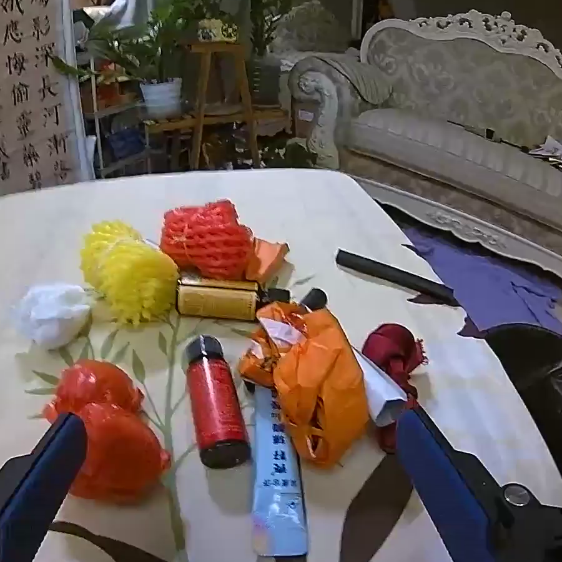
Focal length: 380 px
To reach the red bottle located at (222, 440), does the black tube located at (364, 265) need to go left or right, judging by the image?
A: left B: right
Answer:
A
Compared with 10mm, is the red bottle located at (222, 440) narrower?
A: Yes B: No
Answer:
B
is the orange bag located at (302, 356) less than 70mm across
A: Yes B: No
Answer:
A
